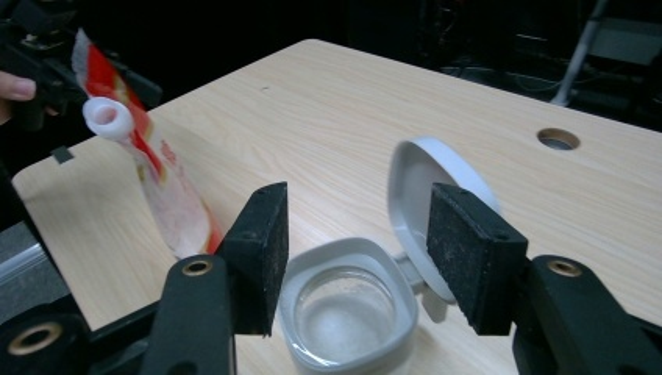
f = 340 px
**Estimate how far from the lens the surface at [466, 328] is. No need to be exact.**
The depth of the surface at [466, 328] is 27 cm.

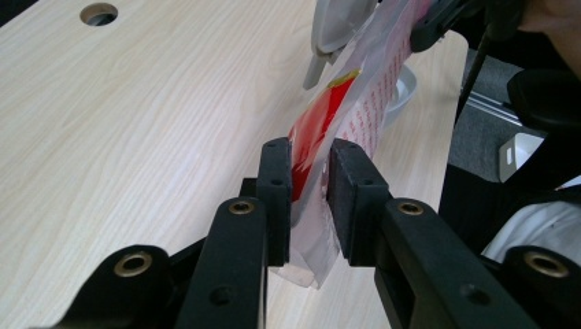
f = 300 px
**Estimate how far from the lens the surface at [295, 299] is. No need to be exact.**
The depth of the surface at [295, 299] is 28 cm.

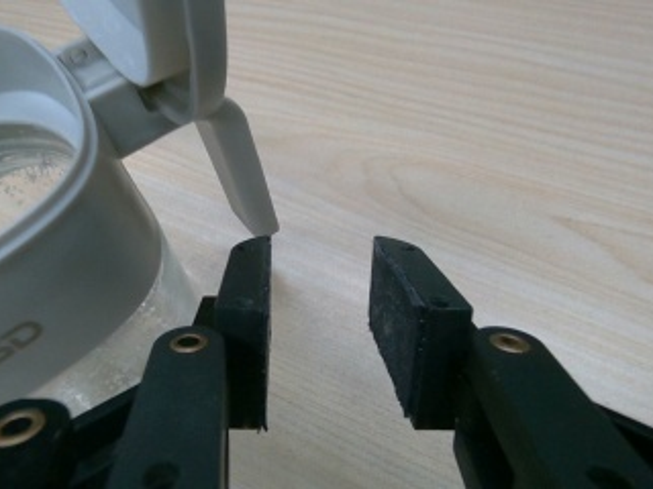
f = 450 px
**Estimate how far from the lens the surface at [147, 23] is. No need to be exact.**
The depth of the surface at [147, 23] is 7 cm.

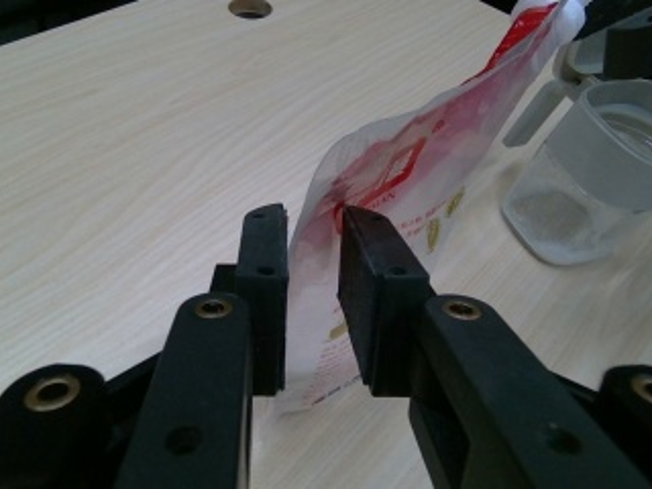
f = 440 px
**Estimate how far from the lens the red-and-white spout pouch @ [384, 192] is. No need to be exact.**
The depth of the red-and-white spout pouch @ [384, 192] is 13 cm.

